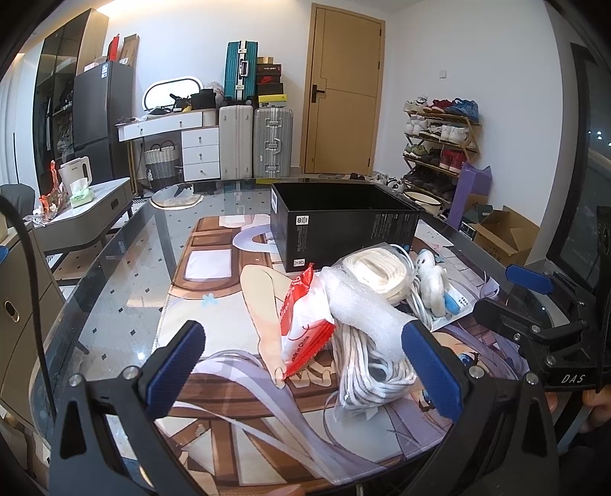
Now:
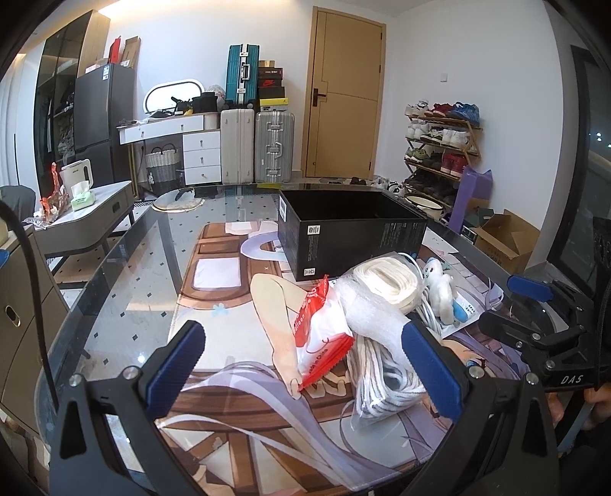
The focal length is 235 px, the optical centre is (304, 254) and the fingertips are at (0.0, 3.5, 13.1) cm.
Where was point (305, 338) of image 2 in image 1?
[288, 326]
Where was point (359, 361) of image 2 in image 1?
[344, 351]
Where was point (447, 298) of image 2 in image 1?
[438, 289]
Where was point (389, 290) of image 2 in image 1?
[377, 280]
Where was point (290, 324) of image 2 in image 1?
[278, 313]
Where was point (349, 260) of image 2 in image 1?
[339, 251]
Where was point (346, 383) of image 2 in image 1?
[332, 373]
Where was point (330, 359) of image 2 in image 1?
[311, 346]
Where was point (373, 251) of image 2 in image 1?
[364, 242]
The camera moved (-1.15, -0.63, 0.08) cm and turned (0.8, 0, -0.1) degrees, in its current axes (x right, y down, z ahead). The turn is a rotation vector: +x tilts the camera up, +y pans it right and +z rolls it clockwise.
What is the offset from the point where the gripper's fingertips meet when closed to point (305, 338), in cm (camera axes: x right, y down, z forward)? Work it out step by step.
Same point in image 1: (288, 326)
Lens distortion: small
With the camera's turn undone = (288, 326) rotated by (-0.8, 0, 0.1) degrees = (288, 330)
Parallax in x = 288 - 305 = -17 px
Pixels from centre = 288 - 304 = -16 px
Depth = (focal length * move right - pixels from centre * move ahead) / parallax = (235 * (-1.15) - (-16) * 0.08) / (-17) = (-270.25 - (-1.28)) / (-17) = -268.97 / (-17) = 15.8 cm
Right of the camera: about 0.0 cm
Down from the camera: about 5.9 cm
Offset = (right, down, depth) - fingertips = (0.0, 5.9, 15.8) - (0.0, 3.5, 13.1) = (0.0, 2.4, 2.7) cm
Between the fingers? no
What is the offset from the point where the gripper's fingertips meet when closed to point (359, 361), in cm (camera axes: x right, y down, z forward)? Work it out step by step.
Same point in image 1: (344, 351)
Lens distortion: too large to triangulate
Depth: about 15.3 cm
Right of the camera: about 3.9 cm
Down from the camera: about 7.7 cm
Offset = (right, down, depth) - fingertips = (3.9, 7.7, 15.3) - (0.0, 3.5, 13.1) = (3.9, 4.2, 2.2) cm
Between the fingers? no
